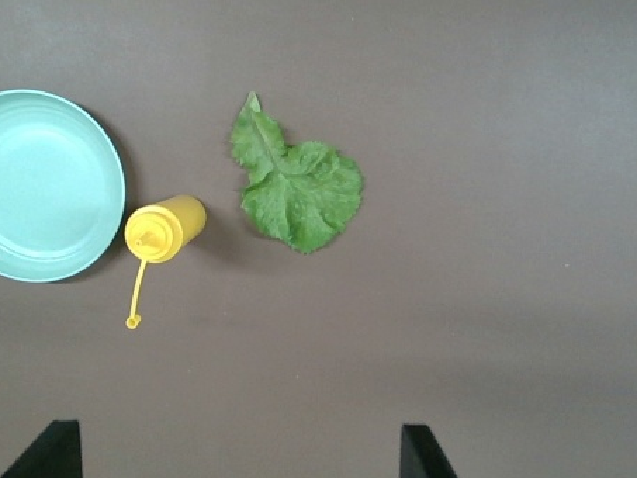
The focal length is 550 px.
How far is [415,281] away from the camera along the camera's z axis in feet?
1.945

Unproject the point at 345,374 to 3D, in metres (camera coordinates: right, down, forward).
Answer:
(0.029, 0.151, 0.608)

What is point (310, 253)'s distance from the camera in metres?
0.584

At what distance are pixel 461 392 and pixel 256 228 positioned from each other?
29.2 cm

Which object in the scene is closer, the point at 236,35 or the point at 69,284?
the point at 236,35

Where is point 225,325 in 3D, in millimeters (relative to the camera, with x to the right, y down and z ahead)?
(-103, 95, 595)

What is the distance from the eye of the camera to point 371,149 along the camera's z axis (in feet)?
1.862

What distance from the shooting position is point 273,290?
590 millimetres

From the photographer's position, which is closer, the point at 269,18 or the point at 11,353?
the point at 269,18

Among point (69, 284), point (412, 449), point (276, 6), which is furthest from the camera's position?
point (69, 284)

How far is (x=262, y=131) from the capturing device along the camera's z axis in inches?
21.54

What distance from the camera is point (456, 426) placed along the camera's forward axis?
0.622m

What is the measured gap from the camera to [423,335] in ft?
1.979

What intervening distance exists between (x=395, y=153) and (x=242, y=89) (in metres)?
0.171

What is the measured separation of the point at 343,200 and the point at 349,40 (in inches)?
6.34

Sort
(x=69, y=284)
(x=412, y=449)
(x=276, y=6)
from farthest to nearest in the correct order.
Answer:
(x=69, y=284) → (x=276, y=6) → (x=412, y=449)

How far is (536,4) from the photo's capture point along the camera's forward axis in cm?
54.8

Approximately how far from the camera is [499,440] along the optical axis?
627 mm

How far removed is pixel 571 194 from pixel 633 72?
0.133 meters

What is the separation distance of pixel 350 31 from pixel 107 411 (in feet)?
1.619

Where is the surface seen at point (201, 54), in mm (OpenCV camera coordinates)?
(-119, -188, 545)

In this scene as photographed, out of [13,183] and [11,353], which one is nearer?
[13,183]

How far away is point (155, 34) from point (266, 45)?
0.114m
